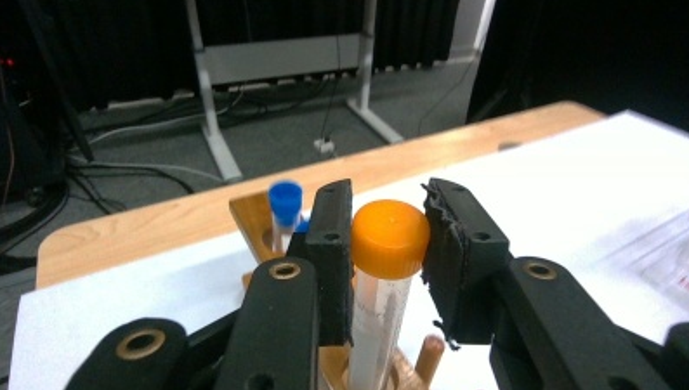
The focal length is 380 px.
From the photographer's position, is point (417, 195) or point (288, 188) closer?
point (288, 188)

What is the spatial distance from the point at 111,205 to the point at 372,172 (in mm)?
1201

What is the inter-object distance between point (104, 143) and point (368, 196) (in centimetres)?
164.8

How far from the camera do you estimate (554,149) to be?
0.490m

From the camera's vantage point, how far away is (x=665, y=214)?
0.389 meters

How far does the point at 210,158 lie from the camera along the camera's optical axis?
1584 millimetres

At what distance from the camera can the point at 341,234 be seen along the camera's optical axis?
3.06 inches

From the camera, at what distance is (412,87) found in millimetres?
2309

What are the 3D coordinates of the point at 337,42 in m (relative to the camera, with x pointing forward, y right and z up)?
(1.725, -0.030, 0.695)

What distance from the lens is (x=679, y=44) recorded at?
36.27 inches

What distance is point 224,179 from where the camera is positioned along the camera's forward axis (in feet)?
4.726

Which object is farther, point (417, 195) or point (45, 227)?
point (45, 227)

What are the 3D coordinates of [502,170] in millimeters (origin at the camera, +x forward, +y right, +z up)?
(442, 188, 29)

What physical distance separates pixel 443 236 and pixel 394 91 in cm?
226.6

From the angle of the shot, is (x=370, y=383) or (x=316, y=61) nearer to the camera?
(x=370, y=383)

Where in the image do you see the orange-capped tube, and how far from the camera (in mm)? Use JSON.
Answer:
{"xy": [386, 252], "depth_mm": 85}

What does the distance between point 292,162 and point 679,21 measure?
4.199 feet

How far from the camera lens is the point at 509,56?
4.652 feet

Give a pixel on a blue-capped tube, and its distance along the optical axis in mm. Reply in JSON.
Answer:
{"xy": [283, 207], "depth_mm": 182}
